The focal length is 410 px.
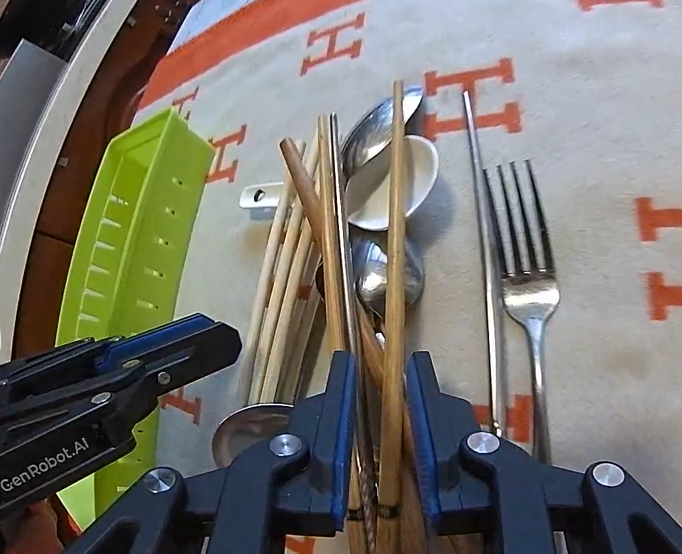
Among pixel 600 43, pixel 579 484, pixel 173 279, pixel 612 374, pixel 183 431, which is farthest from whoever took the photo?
pixel 173 279

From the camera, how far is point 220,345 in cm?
16.7

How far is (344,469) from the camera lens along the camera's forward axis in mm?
76

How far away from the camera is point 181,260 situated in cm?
26.1

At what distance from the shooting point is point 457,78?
0.574ft

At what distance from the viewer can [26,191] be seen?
37.0cm

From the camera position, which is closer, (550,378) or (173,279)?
(550,378)

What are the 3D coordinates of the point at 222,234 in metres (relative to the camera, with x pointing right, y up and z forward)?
(-0.073, 0.025, 0.245)

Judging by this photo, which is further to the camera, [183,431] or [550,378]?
[183,431]

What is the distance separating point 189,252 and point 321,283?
128mm

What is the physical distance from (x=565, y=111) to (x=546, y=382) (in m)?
0.109

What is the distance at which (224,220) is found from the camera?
248 millimetres

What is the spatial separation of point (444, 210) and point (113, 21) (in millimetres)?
564

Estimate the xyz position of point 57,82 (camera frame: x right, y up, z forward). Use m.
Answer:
(-0.408, 0.267, 0.430)

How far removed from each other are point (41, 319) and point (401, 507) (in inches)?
18.82

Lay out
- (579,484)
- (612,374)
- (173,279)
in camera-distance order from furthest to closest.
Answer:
(173,279) → (612,374) → (579,484)

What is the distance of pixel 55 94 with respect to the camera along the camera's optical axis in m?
0.398

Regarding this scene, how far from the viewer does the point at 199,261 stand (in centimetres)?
25.2

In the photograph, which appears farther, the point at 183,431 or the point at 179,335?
the point at 183,431

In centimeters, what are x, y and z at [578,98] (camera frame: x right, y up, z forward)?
(9.8, 7.5, 13.9)

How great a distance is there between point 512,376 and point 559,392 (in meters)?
0.018

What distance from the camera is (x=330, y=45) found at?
0.236 metres

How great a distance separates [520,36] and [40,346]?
55.5cm
